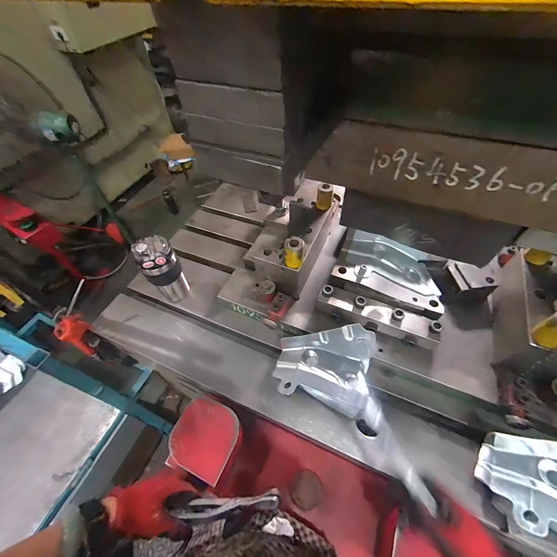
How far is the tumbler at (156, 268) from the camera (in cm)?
66.3
